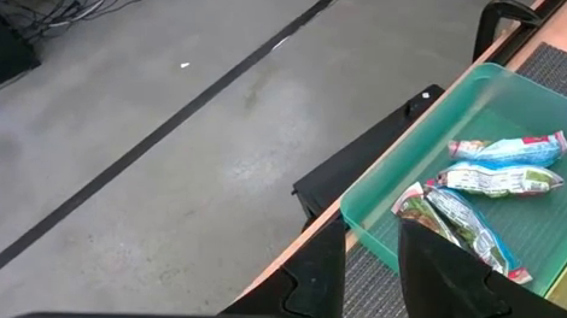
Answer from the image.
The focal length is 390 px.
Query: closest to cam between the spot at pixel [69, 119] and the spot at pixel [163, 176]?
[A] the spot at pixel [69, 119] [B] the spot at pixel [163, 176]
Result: [B]
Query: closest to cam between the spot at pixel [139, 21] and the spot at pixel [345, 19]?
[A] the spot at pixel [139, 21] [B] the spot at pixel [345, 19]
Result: [B]
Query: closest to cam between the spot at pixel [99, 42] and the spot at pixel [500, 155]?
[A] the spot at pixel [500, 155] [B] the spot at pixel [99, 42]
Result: [A]
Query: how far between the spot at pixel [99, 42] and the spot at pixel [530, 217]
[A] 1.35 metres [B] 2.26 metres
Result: [B]
